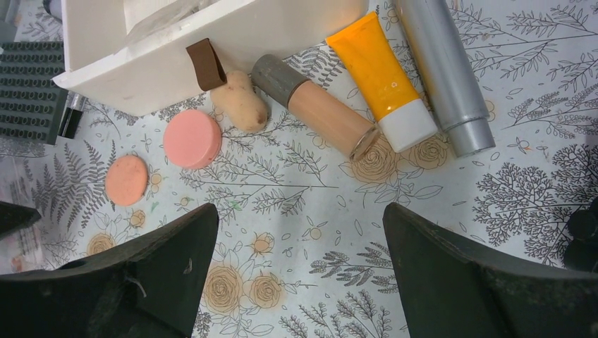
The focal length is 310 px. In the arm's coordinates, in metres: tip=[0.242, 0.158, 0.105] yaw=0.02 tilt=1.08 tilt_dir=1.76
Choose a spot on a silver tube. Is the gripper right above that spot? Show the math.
Silver tube: at (444, 70)
Going straight down, the gripper lands at: (341, 216)
Gap right in the picture ≈ 0.081 m
Gap up in the picture ≈ 0.097 m
Picture right, in the arm's axes = (cos(yaw), sin(yaw)) = (cos(0.02), sin(0.02)) = (1.000, 0.020)
Picture up, in the arm's axes = (-sin(yaw), cos(yaw)) = (-0.020, 1.000)
Move = gap right * picture right + gap up * picture up = 0.081 * (1.000, 0.020) + 0.097 * (-0.020, 1.000) = (0.079, 0.099) m
Goal = tip + move = (0.242, 0.158) + (0.079, 0.099) = (0.321, 0.257) m
Length of the move = sqrt(0.079^2 + 0.099^2) = 0.127 m
Lined up (within 0.02 m)? 0.127 >= 0.02, so no
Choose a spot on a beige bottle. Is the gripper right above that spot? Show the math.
Beige bottle: at (321, 116)
Going straight down, the gripper lands at: (341, 216)
Gap right in the picture ≈ -0.008 m
Gap up in the picture ≈ 0.074 m
Picture right, in the arm's axes = (cos(yaw), sin(yaw)) = (cos(0.02), sin(0.02)) = (1.000, 0.020)
Picture up, in the arm's axes = (-sin(yaw), cos(yaw)) = (-0.020, 1.000)
Move = gap right * picture right + gap up * picture up = -0.008 * (1.000, 0.020) + 0.074 * (-0.020, 1.000) = (-0.009, 0.074) m
Goal = tip + move = (0.242, 0.158) + (-0.009, 0.074) = (0.233, 0.232) m
Length of the move = sqrt((-0.009)^2 + 0.074^2) = 0.075 m
Lined up (within 0.02 m)? 0.075 >= 0.02, so no
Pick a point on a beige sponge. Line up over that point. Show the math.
Beige sponge: at (240, 102)
Going straight down, the gripper lands at: (341, 216)
Gap right in the picture ≈ -0.074 m
Gap up in the picture ≈ 0.093 m
Picture right, in the arm's axes = (cos(yaw), sin(yaw)) = (cos(0.02), sin(0.02)) = (1.000, 0.020)
Picture up, in the arm's axes = (-sin(yaw), cos(yaw)) = (-0.020, 1.000)
Move = gap right * picture right + gap up * picture up = -0.074 * (1.000, 0.020) + 0.093 * (-0.020, 1.000) = (-0.076, 0.092) m
Goal = tip + move = (0.242, 0.158) + (-0.076, 0.092) = (0.166, 0.250) m
Length of the move = sqrt((-0.076)^2 + 0.092^2) = 0.119 m
Lined up before moving (within 0.02 m)? 0.119 >= 0.02, so no
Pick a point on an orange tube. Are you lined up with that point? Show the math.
Orange tube: at (380, 70)
Going straight down, the gripper lands at: (341, 216)
Gap right in the picture ≈ 0.037 m
Gap up in the picture ≈ 0.109 m
Picture right, in the arm's axes = (cos(yaw), sin(yaw)) = (cos(0.02), sin(0.02)) = (1.000, 0.020)
Picture up, in the arm's axes = (-sin(yaw), cos(yaw)) = (-0.020, 1.000)
Move = gap right * picture right + gap up * picture up = 0.037 * (1.000, 0.020) + 0.109 * (-0.020, 1.000) = (0.035, 0.110) m
Goal = tip + move = (0.242, 0.158) + (0.035, 0.110) = (0.277, 0.268) m
Length of the move = sqrt(0.035^2 + 0.110^2) = 0.115 m
Lined up (within 0.02 m)? 0.115 >= 0.02, so no
